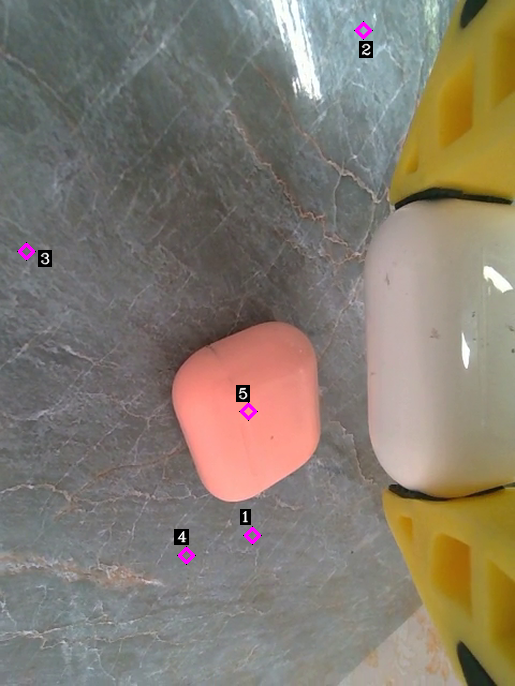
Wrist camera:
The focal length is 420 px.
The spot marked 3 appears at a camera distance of 9 cm.
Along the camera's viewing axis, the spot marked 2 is 10 cm out.
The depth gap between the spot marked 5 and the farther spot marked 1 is 7 cm.
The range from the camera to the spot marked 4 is 17 cm.
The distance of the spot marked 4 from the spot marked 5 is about 9 cm.
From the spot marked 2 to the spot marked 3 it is 9 cm.
